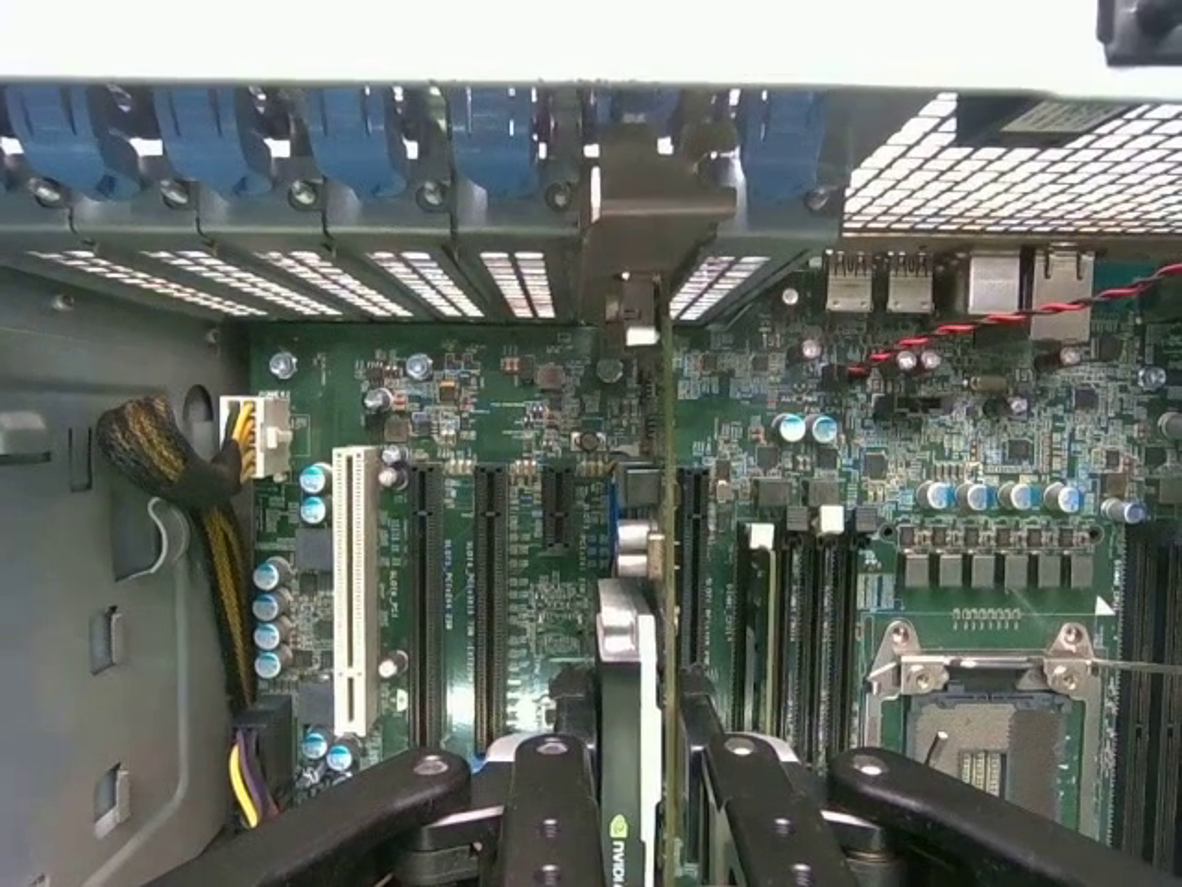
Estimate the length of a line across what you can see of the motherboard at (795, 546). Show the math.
Actual size ≈ 27.7 cm
Edge pixels: (255, 518), (1127, 564)
Apparent size = √((1127 − 255)² + (564 − 518)²) = 873 px
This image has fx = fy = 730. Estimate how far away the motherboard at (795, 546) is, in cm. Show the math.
Depth = focal length × actual size ÷ apparent size = 730 × 27.7 ÷ 873 = 23.2 cm
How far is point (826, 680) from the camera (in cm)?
22.9
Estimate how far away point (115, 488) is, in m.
0.17
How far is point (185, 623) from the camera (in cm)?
20.3
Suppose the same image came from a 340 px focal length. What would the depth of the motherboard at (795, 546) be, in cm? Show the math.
Depth = focal length × actual size ÷ apparent size = 340 × 27.7 ÷ 873 = 10.8 cm
